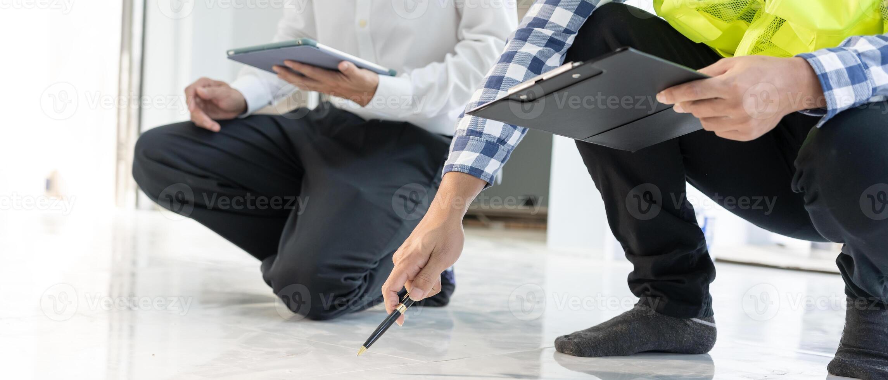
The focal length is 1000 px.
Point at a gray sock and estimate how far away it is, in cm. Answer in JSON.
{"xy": [640, 335], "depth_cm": 165.1}
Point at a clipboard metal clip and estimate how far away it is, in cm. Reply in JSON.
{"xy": [542, 77], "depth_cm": 121.2}
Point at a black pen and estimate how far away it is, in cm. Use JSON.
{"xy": [387, 322], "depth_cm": 137.0}
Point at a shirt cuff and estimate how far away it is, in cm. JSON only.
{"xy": [840, 79], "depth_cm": 125.1}
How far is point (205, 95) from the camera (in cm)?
224.5
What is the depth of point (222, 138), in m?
2.243
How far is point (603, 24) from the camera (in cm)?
161.8
